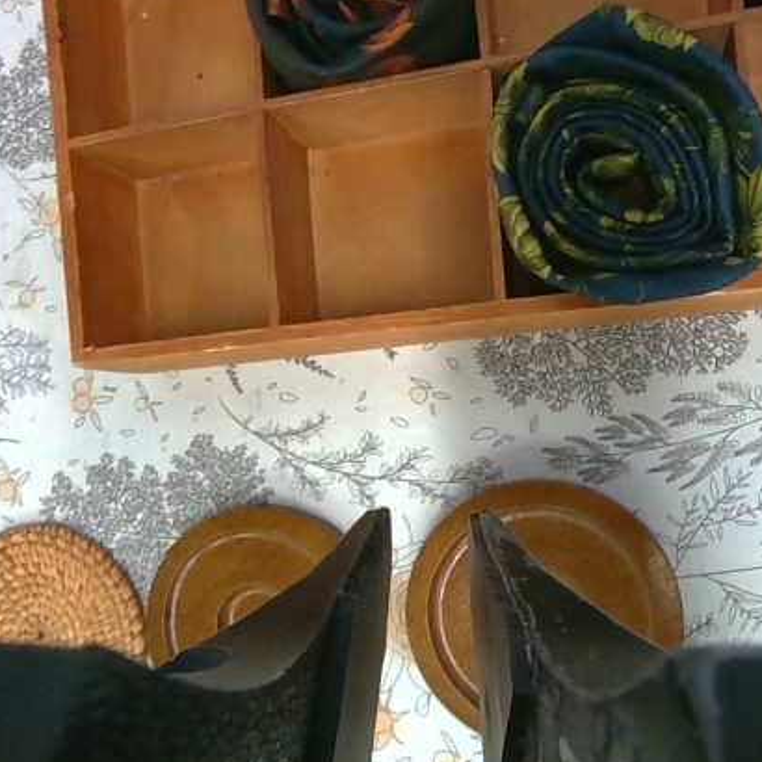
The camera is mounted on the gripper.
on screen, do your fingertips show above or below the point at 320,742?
above
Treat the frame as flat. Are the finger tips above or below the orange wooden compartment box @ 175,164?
below
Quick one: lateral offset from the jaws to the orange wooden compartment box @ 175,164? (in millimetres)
left 111
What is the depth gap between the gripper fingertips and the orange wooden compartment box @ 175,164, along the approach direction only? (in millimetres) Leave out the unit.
208
